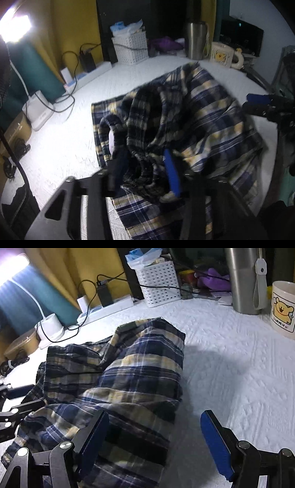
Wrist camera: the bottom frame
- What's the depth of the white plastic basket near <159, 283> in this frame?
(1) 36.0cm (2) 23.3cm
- 1
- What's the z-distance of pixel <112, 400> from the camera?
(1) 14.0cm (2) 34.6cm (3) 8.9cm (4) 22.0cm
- 1
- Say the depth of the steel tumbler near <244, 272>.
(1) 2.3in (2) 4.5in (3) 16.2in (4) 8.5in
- 4
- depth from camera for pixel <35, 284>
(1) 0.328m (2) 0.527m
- 1
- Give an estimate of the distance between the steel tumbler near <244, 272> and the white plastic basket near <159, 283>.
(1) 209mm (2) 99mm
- 1
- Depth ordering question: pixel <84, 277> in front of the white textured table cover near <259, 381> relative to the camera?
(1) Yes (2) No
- 2
